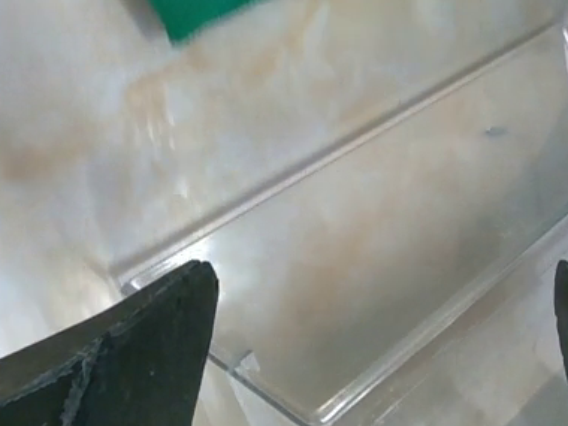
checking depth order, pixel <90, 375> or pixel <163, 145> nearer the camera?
pixel <90, 375>

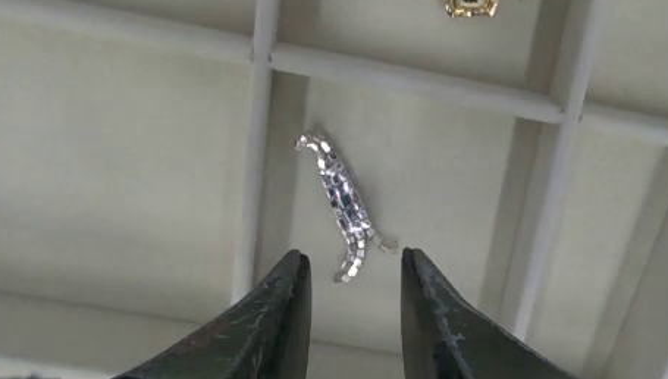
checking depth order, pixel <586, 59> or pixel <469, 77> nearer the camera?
pixel <586, 59>

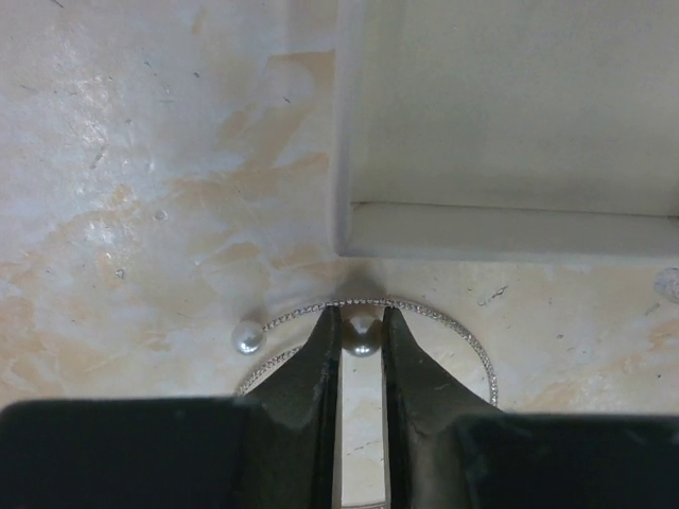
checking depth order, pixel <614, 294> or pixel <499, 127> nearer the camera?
pixel <499, 127>

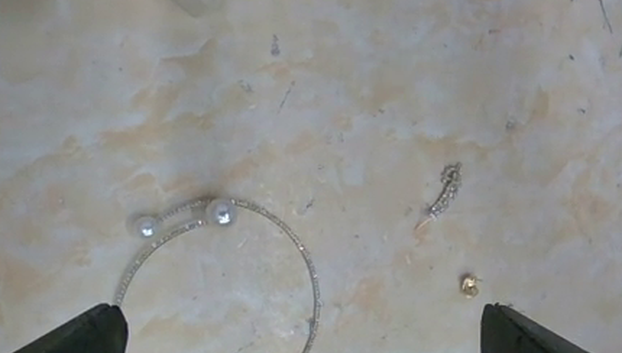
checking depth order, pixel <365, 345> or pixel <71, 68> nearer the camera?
pixel <71, 68>

